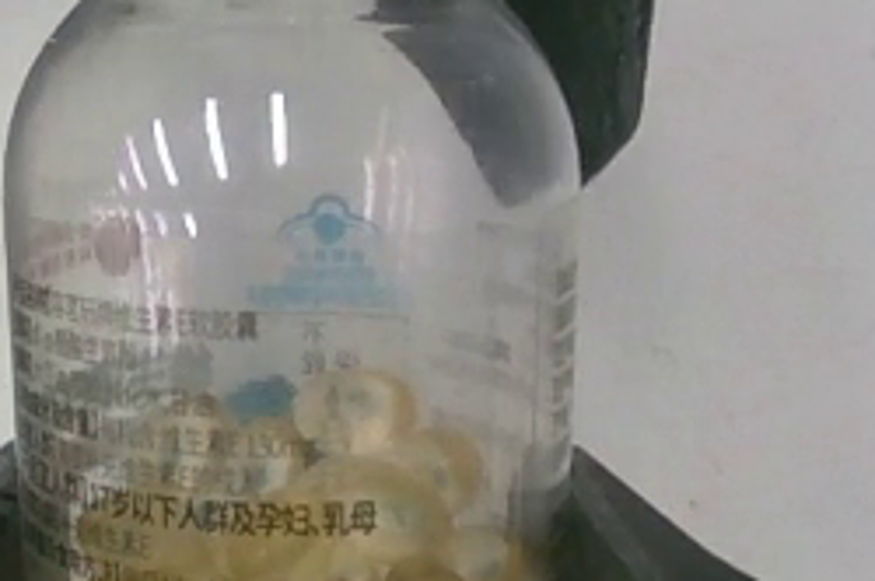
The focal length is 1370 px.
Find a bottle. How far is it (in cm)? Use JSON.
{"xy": [295, 162], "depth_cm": 10.0}
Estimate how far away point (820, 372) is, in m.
0.360
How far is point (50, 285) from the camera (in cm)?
10.7
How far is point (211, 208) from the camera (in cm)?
10.0
